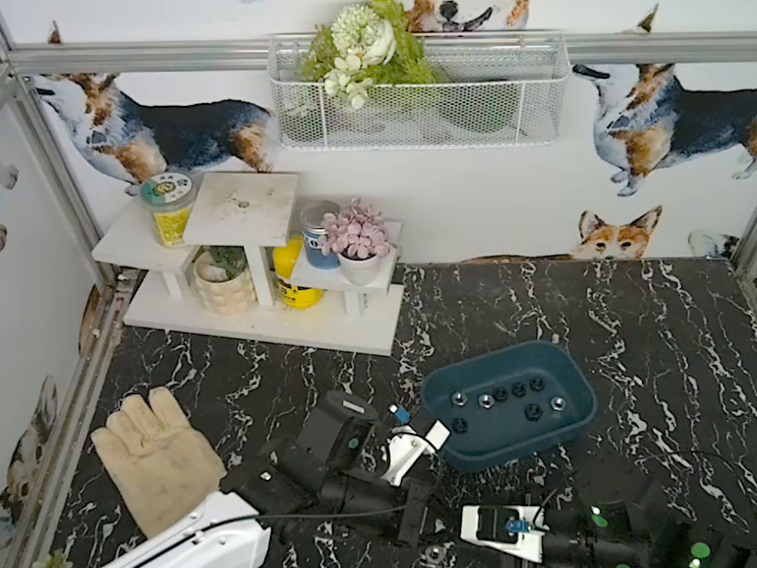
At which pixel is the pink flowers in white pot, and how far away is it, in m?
(357, 234), 0.915 m
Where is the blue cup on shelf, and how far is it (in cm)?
(312, 213), 98.5 cm
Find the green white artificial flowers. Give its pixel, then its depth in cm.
(370, 41), 78.8 cm
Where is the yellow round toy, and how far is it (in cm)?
(286, 257), 106.5 cm
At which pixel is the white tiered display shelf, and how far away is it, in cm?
(242, 273), 110.8 cm
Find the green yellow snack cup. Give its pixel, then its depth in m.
(169, 196), 0.995 m
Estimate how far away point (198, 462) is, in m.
0.98
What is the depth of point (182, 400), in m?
1.06
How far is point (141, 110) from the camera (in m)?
1.03
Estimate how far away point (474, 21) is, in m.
0.94
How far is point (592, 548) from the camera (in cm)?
64.4
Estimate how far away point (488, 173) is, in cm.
113.3
